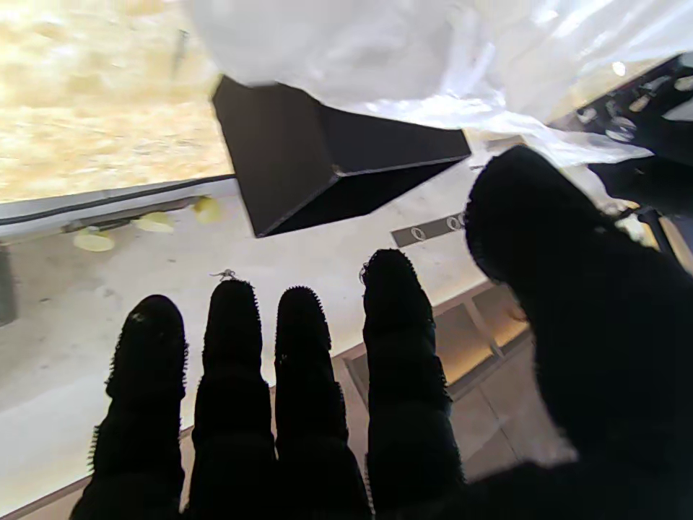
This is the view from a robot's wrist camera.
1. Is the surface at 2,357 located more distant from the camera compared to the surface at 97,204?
No.
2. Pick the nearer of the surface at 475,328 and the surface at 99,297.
The surface at 99,297 is in front.
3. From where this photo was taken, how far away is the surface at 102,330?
About 474 millimeters.
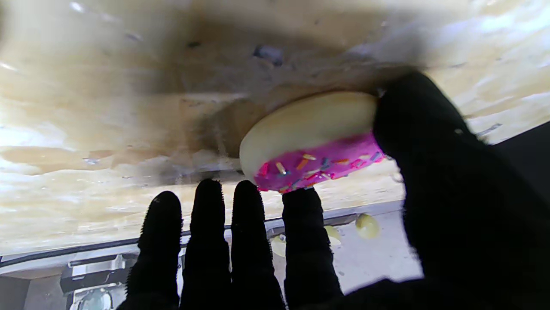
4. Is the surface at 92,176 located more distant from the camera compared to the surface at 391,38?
Yes.
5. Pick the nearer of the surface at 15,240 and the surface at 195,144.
The surface at 195,144 is in front.
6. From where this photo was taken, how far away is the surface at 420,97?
About 68 millimeters.
